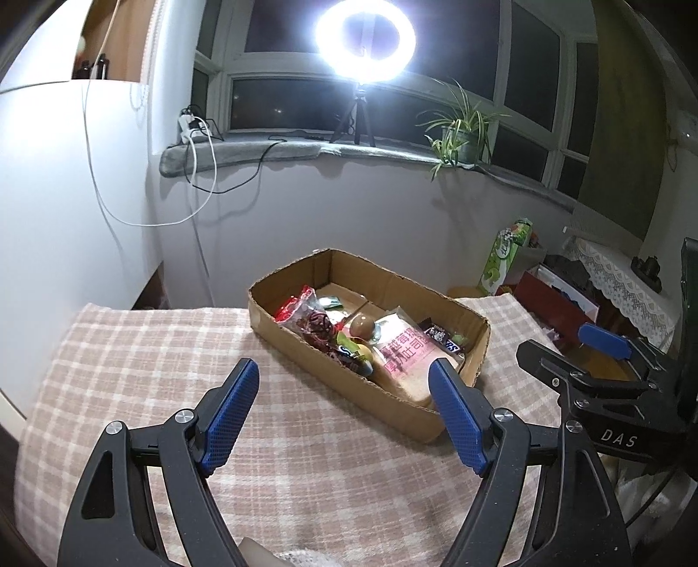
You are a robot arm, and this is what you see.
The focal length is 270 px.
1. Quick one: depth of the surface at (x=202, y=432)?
6 centimeters
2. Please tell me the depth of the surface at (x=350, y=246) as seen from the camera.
77 centimeters
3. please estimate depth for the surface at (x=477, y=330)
31 centimeters
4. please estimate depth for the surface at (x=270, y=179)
62 centimeters
